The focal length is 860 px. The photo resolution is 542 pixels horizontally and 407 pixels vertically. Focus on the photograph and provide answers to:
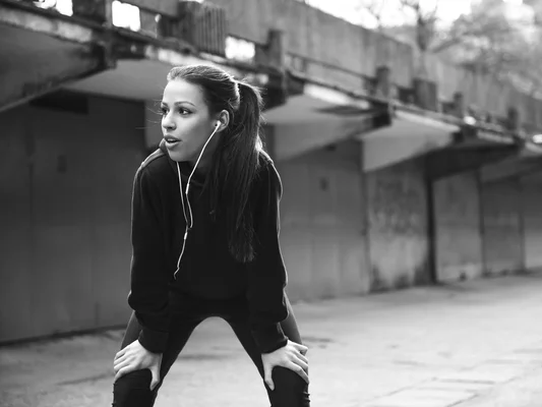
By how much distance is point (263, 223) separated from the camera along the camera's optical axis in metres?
2.56

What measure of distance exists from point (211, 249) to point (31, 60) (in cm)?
542

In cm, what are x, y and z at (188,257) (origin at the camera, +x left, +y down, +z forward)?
(25, 16, 259)

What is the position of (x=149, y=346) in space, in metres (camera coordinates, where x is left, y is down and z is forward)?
(0.36, 0.42, 2.54)

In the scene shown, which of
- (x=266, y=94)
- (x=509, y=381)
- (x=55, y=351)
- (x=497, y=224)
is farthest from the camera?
(x=497, y=224)

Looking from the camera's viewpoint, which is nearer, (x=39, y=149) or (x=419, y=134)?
(x=39, y=149)

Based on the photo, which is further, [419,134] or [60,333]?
[419,134]

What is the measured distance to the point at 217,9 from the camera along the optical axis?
875cm

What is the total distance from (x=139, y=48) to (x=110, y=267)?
2.97m

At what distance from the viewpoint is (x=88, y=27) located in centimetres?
707

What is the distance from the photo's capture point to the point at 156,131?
9772 millimetres

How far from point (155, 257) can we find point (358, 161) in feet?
38.2

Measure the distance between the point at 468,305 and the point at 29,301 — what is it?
6.34 meters

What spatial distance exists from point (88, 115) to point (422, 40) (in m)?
18.8

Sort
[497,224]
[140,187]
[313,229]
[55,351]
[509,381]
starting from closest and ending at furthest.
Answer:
[140,187] → [509,381] → [55,351] → [313,229] → [497,224]

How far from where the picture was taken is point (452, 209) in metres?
16.9

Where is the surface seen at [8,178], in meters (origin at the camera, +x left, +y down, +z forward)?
(2.51, -0.24, 8.22)

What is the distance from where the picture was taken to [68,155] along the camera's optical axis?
29.0 feet

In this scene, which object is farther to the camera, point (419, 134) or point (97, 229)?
point (419, 134)

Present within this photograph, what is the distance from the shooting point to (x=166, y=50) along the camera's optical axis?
760 centimetres

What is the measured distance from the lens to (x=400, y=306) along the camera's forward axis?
1202 centimetres

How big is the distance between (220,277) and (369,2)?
2671 centimetres

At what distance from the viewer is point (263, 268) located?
2567 millimetres
